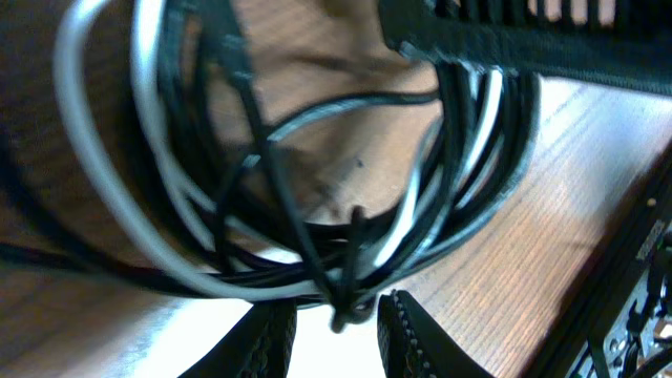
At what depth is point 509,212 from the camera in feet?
0.655

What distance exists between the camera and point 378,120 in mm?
140

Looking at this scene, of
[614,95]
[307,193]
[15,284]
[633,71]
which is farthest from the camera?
[614,95]

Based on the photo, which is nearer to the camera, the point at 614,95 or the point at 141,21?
the point at 141,21

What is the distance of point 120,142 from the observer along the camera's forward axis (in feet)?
0.307

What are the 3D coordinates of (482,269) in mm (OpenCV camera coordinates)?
(81, 45, 191)

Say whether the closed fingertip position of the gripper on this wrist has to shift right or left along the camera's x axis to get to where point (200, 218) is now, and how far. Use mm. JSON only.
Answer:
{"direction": "left", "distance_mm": 40}

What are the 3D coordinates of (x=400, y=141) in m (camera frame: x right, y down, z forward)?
(0.027, -0.021, 0.148)

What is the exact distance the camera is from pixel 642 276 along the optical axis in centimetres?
25.0

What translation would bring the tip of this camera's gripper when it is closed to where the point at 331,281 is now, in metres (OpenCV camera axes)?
(-0.001, -0.008, 0.000)

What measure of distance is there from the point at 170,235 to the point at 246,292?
3.2cm

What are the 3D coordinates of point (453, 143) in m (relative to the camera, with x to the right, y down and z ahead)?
(0.032, -0.013, 0.096)

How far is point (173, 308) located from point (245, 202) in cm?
4.1

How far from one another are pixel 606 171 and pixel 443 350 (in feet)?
0.923

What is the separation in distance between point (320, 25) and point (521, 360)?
24.1 cm

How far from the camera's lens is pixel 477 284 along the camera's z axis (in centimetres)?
19.0

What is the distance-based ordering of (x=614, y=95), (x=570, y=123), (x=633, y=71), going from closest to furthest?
1. (x=633, y=71)
2. (x=570, y=123)
3. (x=614, y=95)

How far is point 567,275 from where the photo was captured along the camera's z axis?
0.821 feet

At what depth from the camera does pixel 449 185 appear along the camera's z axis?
0.096 meters

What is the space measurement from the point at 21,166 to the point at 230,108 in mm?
54

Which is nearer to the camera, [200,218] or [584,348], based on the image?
[200,218]

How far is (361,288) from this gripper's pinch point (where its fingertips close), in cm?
1.0

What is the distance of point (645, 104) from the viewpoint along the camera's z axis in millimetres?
292

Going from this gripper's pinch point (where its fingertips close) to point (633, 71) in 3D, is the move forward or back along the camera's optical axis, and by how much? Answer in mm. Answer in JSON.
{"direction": "back", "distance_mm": 31}

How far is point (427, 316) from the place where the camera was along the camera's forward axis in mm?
77

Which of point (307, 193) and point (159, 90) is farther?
point (307, 193)

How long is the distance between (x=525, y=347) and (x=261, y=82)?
23.8cm
